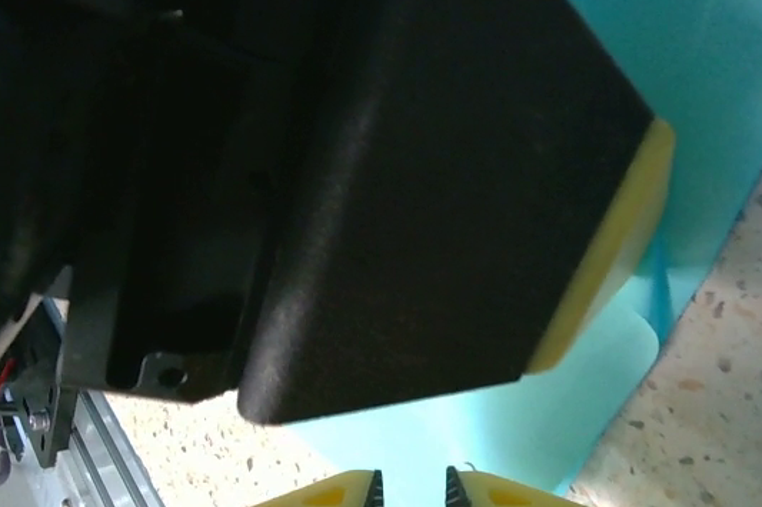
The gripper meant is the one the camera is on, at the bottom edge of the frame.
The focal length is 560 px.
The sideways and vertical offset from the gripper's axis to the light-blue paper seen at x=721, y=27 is 5 centimeters to the right and 7 centimeters up.
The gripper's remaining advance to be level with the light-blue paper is 3 centimeters.
